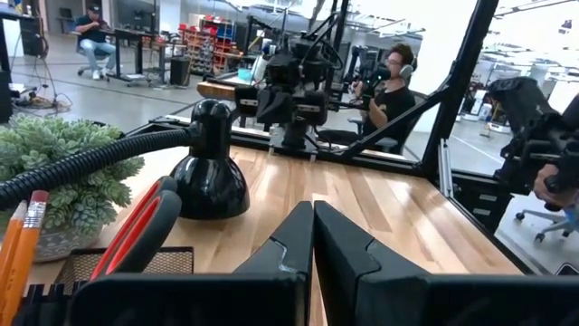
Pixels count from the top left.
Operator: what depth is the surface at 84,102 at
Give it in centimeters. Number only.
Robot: 367.7
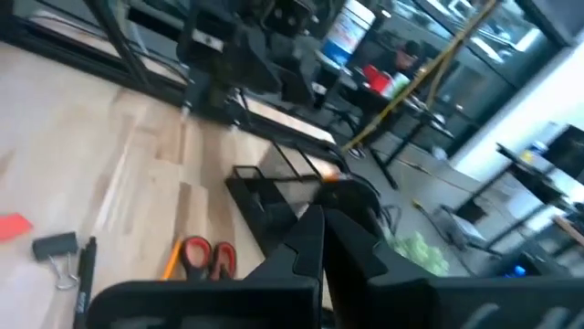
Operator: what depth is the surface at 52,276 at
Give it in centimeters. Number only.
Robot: 27.2
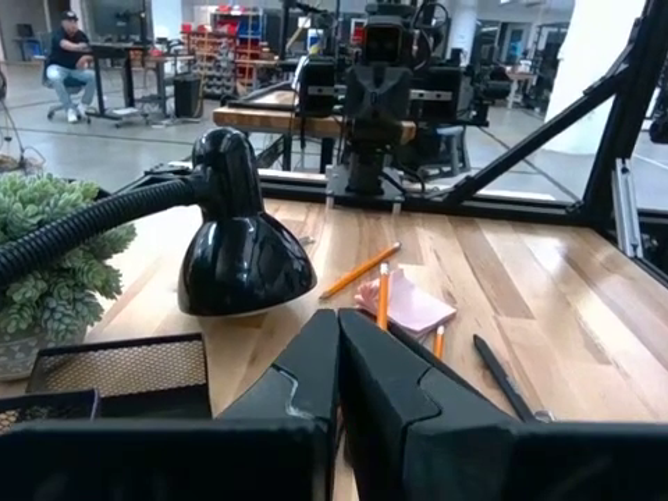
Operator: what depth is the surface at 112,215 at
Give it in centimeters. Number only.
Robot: 30.8
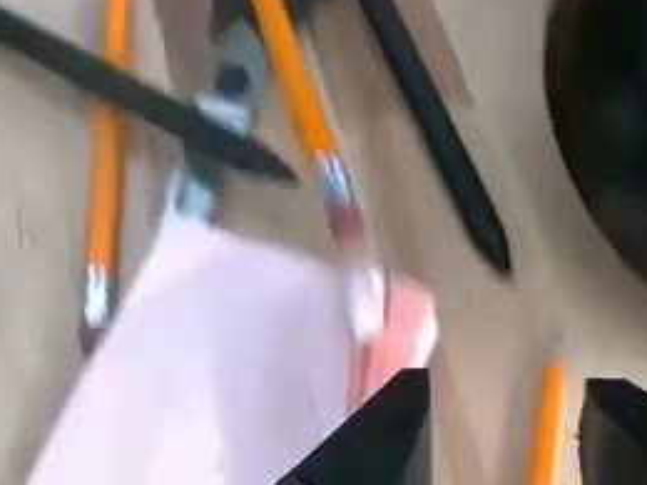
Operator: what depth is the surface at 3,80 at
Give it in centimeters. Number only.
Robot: 24.2
